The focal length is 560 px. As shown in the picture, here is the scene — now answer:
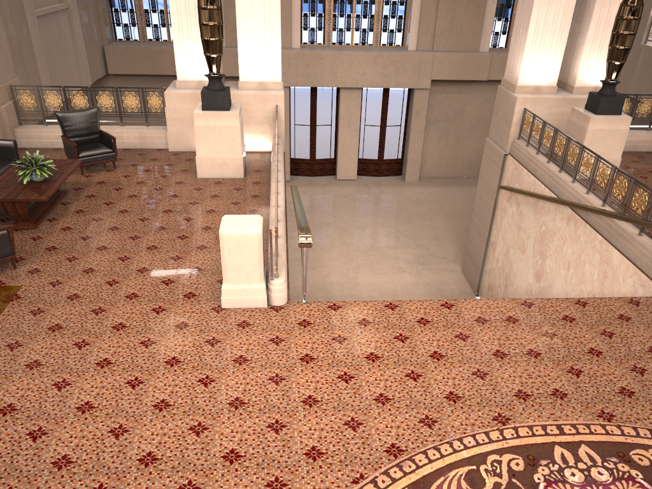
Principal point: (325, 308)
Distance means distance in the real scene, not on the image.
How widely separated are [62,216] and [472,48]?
12.7 m

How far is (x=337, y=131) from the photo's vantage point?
1680cm

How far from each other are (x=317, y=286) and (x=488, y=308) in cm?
644

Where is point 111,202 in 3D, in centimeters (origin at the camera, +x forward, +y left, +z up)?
(761, 291, 144)

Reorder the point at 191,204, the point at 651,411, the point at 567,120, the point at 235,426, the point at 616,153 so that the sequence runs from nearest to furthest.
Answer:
1. the point at 235,426
2. the point at 651,411
3. the point at 191,204
4. the point at 616,153
5. the point at 567,120

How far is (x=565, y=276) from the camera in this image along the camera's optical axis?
26.4ft

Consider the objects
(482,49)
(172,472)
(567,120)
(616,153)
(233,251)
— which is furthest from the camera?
(482,49)

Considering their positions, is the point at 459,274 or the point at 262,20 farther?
the point at 459,274

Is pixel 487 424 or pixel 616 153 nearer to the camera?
pixel 487 424

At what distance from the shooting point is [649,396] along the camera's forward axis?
14.9 ft

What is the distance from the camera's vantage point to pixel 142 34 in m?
15.4

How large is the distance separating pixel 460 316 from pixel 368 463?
214 centimetres

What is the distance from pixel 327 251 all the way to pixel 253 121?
14.2 ft

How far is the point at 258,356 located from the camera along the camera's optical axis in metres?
4.83

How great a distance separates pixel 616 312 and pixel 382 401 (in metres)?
2.82

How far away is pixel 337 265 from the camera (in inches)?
495

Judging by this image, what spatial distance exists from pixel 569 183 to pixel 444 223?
21.9 ft

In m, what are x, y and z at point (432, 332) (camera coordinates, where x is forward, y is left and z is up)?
(5.22, -0.99, -0.22)

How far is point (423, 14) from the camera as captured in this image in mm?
15076

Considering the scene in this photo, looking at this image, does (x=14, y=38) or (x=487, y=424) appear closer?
(x=487, y=424)

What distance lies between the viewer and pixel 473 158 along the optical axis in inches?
693

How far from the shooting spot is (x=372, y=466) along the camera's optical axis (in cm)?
384

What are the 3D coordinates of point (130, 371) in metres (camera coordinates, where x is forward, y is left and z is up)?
(4.62, 1.61, -0.52)
